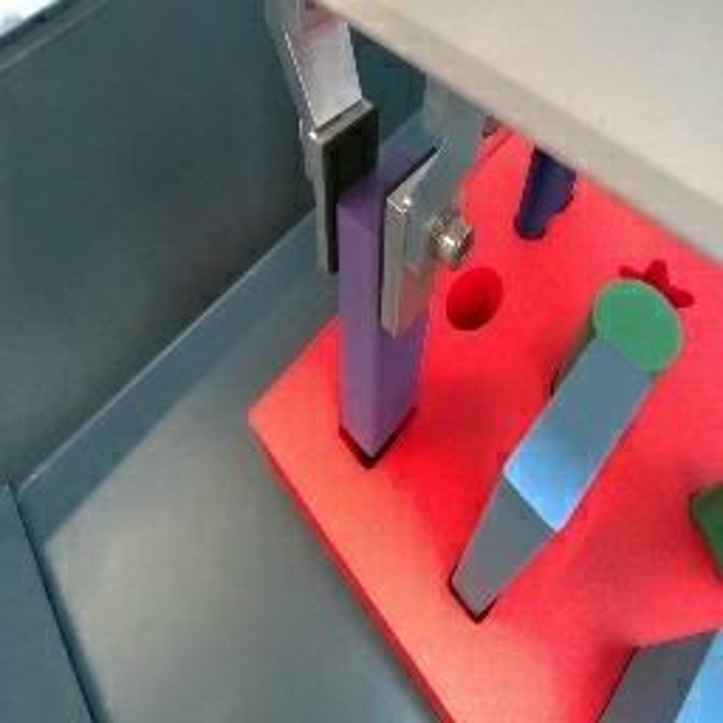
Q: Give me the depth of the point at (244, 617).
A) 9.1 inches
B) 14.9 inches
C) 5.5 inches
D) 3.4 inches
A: A
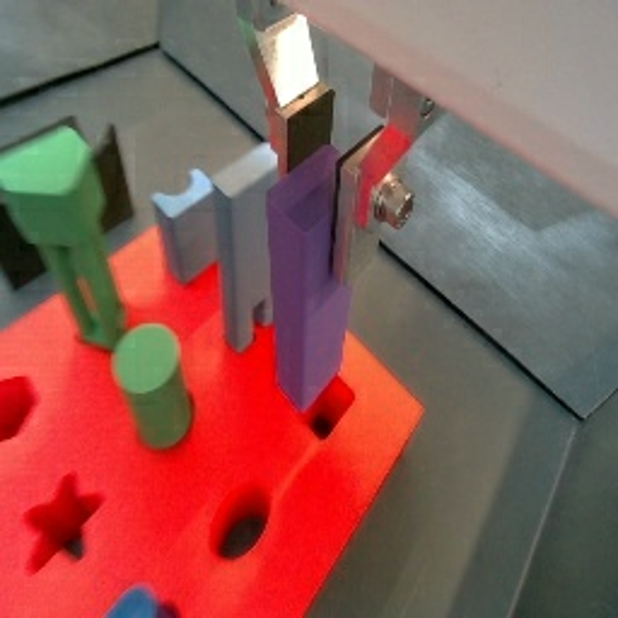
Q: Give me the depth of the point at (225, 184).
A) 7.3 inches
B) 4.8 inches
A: A
